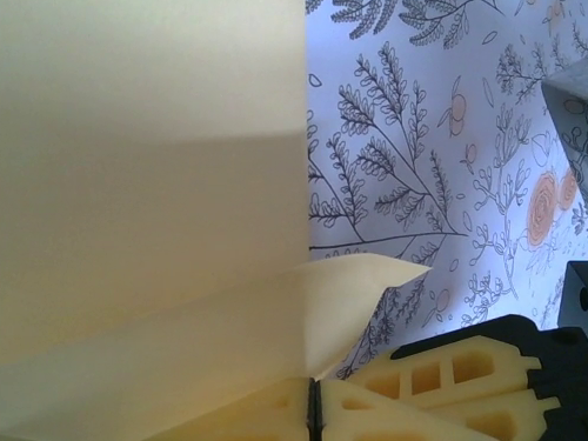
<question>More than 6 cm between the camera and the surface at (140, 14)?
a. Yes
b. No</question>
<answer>a.</answer>
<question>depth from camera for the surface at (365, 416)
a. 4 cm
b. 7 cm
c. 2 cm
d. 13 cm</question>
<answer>b.</answer>
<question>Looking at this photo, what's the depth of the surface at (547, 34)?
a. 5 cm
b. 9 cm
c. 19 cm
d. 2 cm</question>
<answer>c.</answer>
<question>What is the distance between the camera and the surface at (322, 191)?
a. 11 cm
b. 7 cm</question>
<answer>a.</answer>
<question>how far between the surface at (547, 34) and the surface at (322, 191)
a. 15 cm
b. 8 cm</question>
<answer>a.</answer>
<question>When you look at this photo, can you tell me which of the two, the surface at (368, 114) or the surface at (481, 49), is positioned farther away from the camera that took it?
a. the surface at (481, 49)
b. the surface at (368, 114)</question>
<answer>a.</answer>
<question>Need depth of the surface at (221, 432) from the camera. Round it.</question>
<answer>7 cm</answer>
